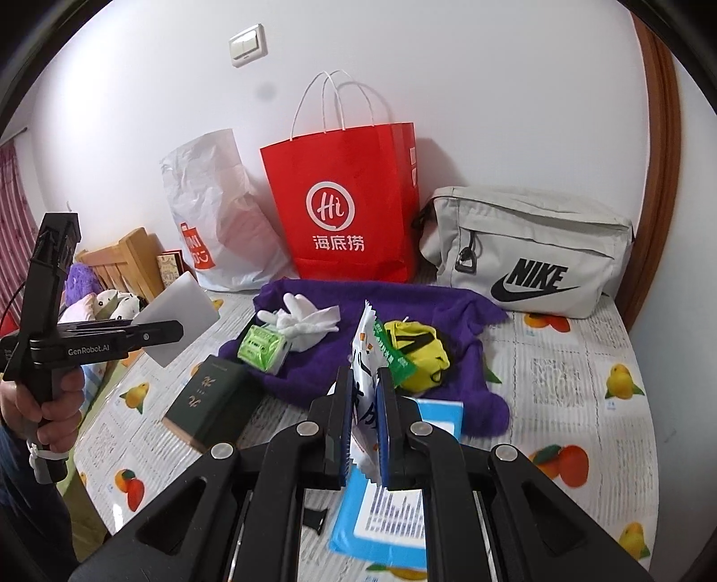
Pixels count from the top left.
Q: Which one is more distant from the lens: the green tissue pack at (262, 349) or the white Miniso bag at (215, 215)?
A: The white Miniso bag is more distant.
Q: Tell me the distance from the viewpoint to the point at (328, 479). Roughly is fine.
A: I'd say 0.06 m.
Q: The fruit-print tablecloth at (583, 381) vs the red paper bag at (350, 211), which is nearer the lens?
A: The closer one is the fruit-print tablecloth.
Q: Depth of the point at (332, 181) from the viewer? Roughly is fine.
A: Roughly 0.38 m.
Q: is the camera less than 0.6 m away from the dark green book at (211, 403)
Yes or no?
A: yes
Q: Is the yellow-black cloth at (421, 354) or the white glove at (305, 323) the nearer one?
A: The yellow-black cloth is nearer.
